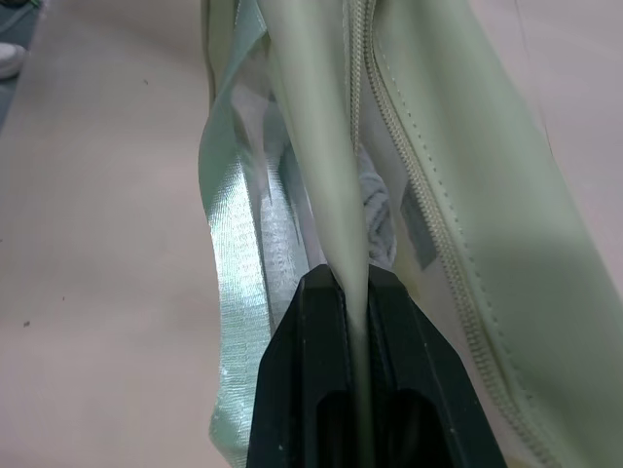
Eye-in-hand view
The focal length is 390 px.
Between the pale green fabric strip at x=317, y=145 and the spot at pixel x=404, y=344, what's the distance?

4.3 centimetres

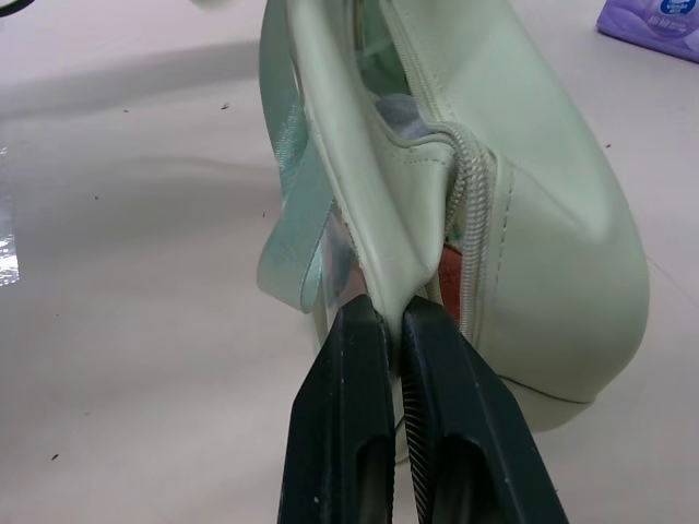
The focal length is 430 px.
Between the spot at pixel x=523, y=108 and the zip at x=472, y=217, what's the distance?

4.7 centimetres

